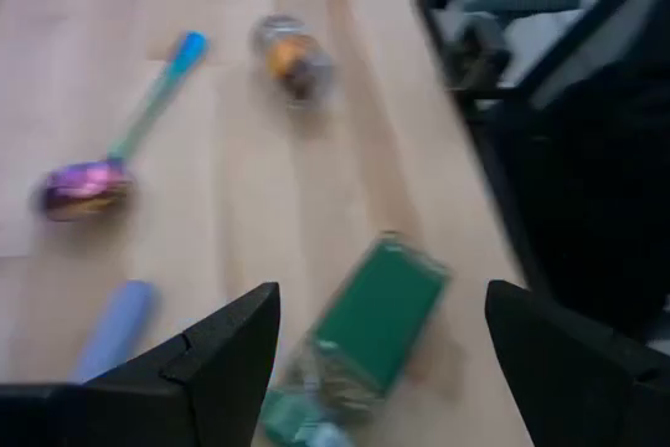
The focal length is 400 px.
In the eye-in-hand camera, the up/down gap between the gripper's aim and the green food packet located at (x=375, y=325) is 4.6 centimetres down.
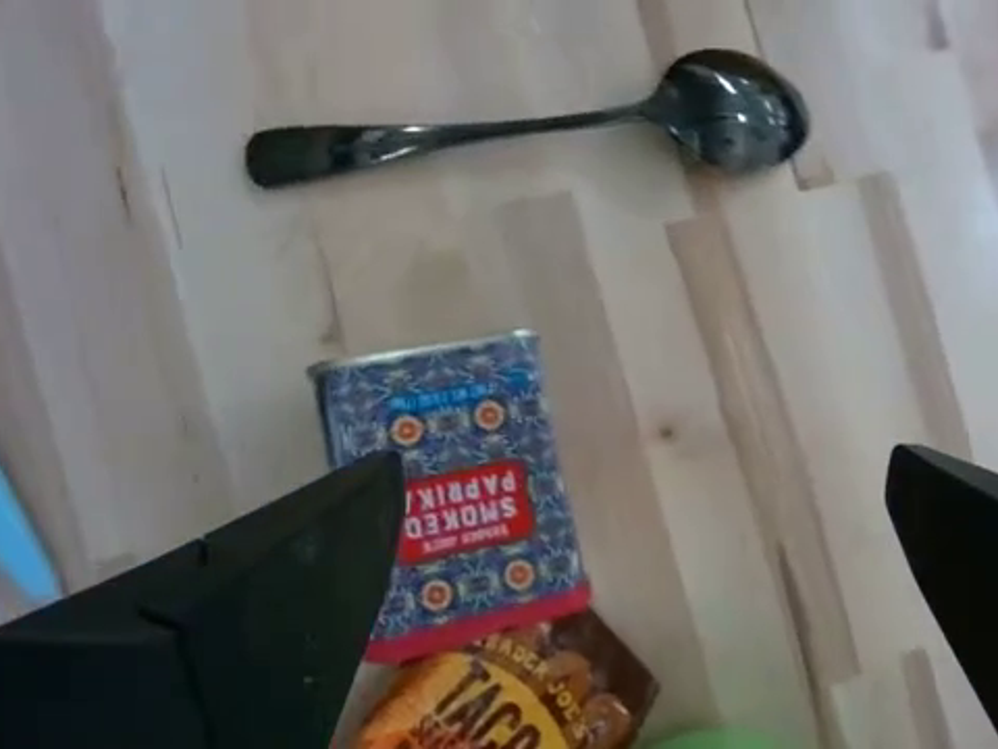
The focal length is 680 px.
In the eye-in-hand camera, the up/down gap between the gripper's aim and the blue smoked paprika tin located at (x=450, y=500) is 4.3 centimetres down.
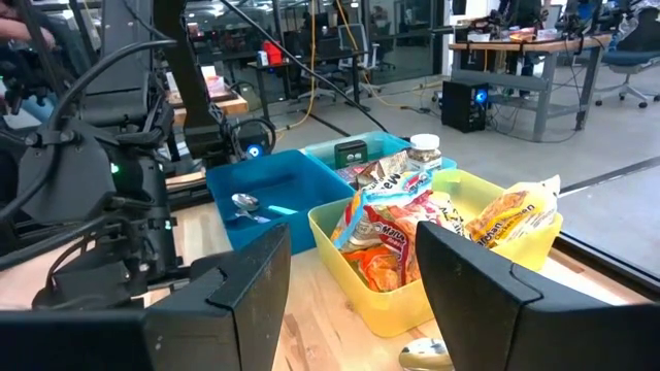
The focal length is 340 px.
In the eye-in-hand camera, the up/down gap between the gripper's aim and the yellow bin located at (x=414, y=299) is 15.8 centimetres down.
